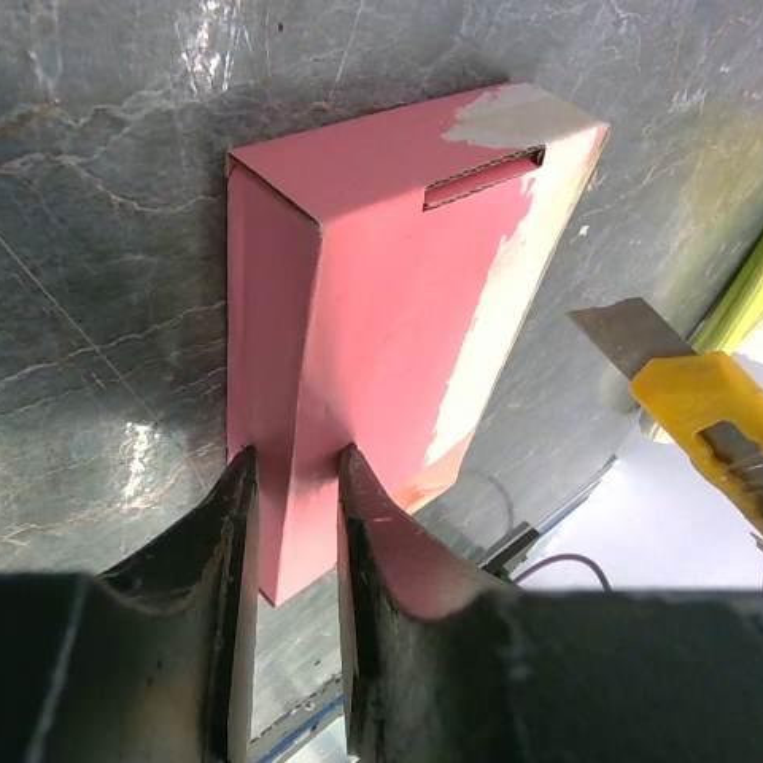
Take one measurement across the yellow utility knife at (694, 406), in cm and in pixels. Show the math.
Real size ≈ 2.0 cm
Endpoints: (669, 433), (737, 364)
Size in pixels = √((737 − 669)² + (433 − 364)²) = 97 px
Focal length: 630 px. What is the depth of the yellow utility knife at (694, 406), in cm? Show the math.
Depth = focal length × real size ÷ size in pixels = 630 × 2.0 ÷ 97 = 13.0 cm
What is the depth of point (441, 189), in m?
0.108
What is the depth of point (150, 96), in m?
0.088
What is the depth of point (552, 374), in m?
0.328
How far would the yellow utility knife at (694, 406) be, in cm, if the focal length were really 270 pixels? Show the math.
Depth = focal length × real size ÷ size in pixels = 270 × 2.0 ÷ 97 = 5.6 cm
